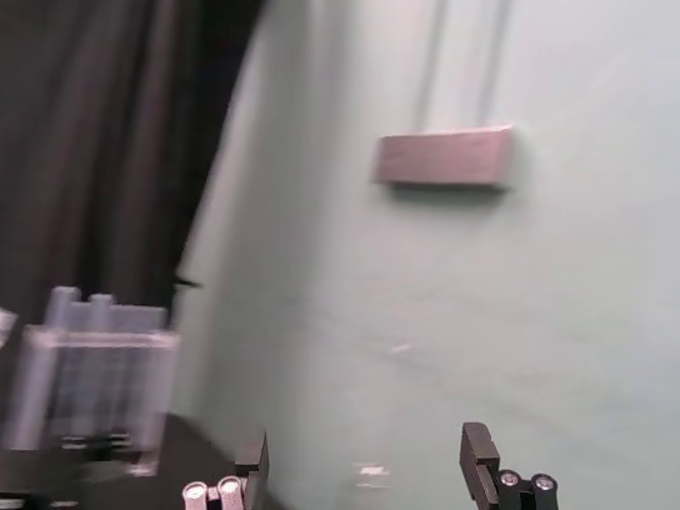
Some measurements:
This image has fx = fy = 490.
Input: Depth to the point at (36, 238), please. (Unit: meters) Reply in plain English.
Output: The depth of the point at (36, 238) is 1.105 metres.
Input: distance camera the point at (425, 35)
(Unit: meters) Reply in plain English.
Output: The point at (425, 35) is at a depth of 0.995 metres.
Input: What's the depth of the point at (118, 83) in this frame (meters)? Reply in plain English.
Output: The point at (118, 83) appears at a camera distance of 1.129 metres.
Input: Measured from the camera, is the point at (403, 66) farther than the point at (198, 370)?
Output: No.
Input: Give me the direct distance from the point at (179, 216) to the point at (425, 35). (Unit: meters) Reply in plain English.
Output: The distance of the point at (179, 216) from the point at (425, 35) is about 0.651 metres.
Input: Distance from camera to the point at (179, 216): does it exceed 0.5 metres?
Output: Yes.
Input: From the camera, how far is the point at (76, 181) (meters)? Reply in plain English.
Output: Relative to the camera, the point at (76, 181) sits at a depth of 1.121 metres.
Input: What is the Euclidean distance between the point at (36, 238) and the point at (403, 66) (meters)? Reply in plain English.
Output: The real-world distance between the point at (36, 238) and the point at (403, 66) is approximately 0.897 metres.
